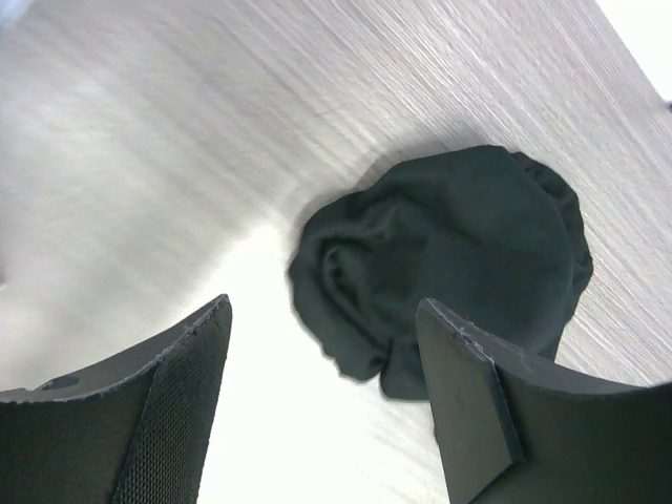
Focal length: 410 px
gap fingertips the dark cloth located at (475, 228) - 19.5 centimetres
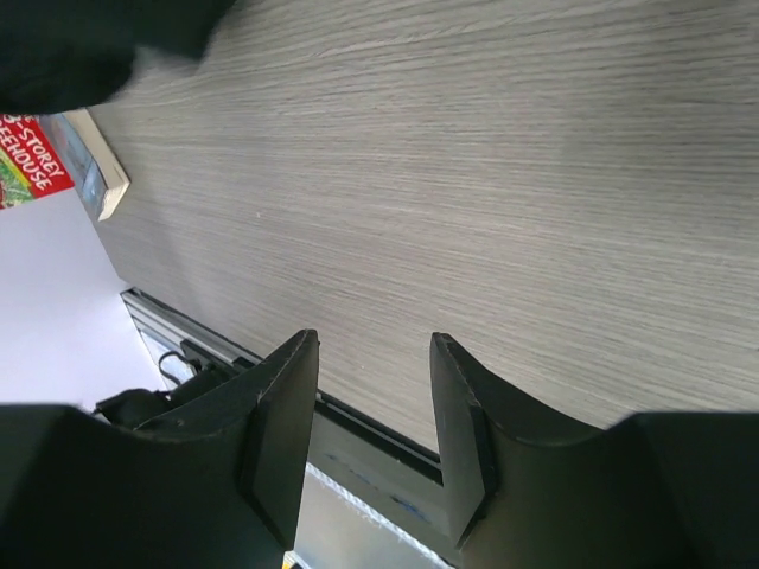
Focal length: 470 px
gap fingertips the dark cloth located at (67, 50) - 24.4 centimetres
